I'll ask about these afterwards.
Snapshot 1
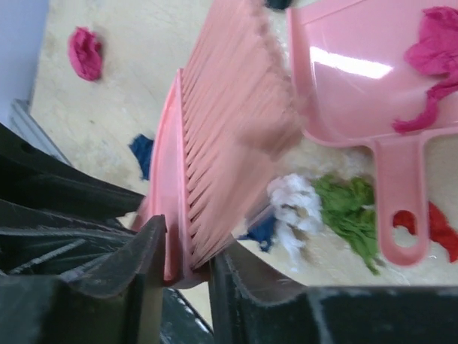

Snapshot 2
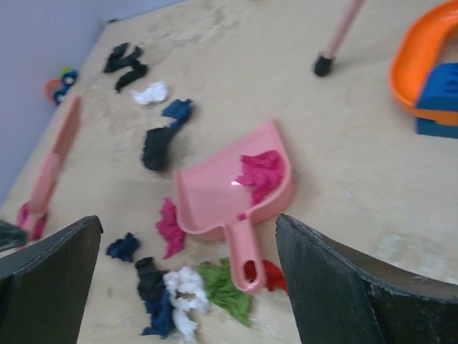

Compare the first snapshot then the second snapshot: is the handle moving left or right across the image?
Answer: Left.
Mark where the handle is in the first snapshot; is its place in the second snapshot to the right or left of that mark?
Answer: Left.
